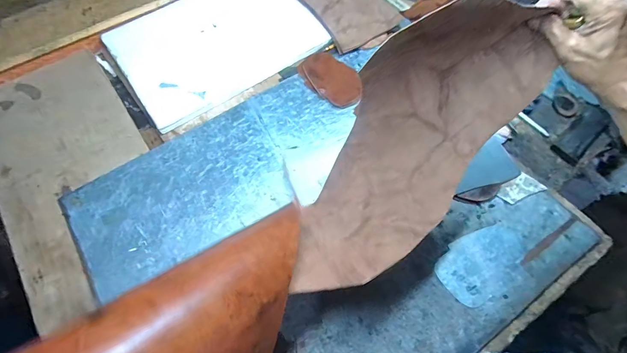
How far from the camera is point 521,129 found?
2.257 ft

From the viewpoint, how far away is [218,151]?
0.653 meters

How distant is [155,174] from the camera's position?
63.1cm

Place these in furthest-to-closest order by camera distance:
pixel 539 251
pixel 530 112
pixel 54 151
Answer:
1. pixel 530 112
2. pixel 54 151
3. pixel 539 251

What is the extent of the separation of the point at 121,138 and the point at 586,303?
1.859m

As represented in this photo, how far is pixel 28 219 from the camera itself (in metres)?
0.586

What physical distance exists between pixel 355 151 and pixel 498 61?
9.26 inches

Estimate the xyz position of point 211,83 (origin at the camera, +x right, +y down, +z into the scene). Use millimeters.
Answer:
(-228, -208, 714)

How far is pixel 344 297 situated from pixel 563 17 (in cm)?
47.2

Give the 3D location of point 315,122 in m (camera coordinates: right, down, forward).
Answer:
(0.004, -0.115, 0.682)

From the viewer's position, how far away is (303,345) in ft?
1.623

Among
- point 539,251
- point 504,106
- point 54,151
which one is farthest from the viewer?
point 54,151

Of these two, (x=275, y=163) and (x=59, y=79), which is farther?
(x=59, y=79)

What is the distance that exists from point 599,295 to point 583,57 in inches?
61.43

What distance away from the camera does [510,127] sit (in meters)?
0.685

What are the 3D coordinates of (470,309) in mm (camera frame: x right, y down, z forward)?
(250, 211, 510)

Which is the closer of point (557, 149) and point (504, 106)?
point (504, 106)

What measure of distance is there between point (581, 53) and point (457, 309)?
389 millimetres

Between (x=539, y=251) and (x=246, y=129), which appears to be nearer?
(x=539, y=251)

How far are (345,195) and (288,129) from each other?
0.206 metres

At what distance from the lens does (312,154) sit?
639 millimetres

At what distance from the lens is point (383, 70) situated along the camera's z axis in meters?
0.416

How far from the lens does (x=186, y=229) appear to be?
580 millimetres
